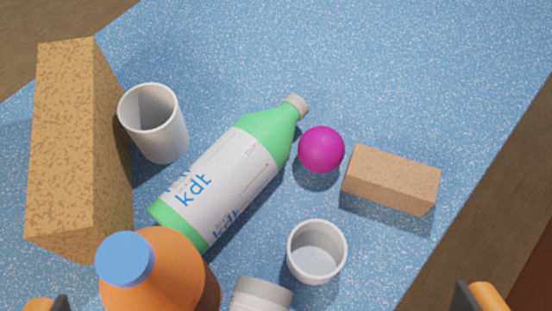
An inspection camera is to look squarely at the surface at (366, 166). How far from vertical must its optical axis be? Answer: approximately 0 degrees
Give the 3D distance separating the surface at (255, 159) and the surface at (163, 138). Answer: approximately 99 millimetres
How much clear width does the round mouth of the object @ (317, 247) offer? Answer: approximately 52 millimetres
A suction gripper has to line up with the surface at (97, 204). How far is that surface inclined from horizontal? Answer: approximately 89 degrees
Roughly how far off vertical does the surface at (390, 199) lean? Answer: approximately 0 degrees
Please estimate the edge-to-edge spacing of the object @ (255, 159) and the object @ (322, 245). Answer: approximately 53 millimetres
